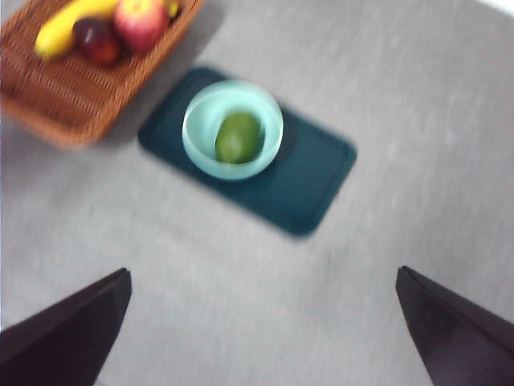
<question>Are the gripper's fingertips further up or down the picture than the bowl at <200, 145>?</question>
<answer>Down</answer>
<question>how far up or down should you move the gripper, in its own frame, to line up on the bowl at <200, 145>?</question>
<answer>3.6 centimetres down</answer>
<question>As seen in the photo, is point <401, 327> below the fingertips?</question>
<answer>Yes</answer>
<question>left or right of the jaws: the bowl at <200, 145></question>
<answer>Left</answer>
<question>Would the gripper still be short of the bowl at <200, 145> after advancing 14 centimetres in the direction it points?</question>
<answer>Yes</answer>
